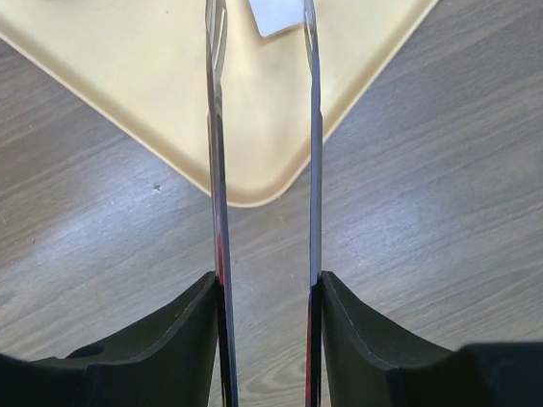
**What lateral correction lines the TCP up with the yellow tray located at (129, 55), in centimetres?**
Left by 8 centimetres.

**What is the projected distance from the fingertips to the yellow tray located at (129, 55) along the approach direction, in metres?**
0.14 metres.

